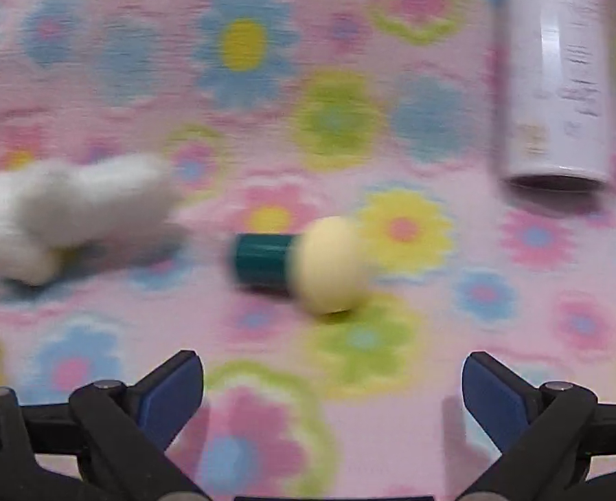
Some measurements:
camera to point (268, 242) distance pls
Depth: 211mm.
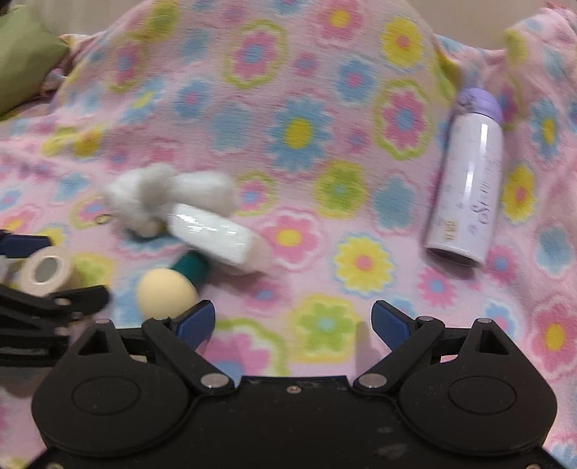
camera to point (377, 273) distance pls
Depth: 212mm.
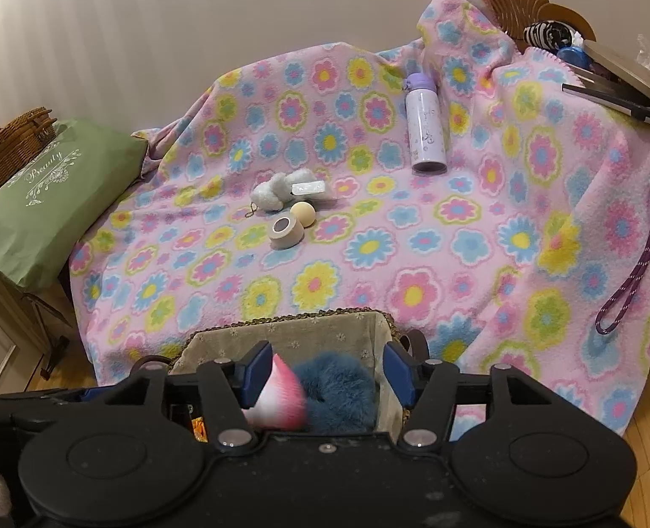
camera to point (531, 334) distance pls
Depth: 249mm.
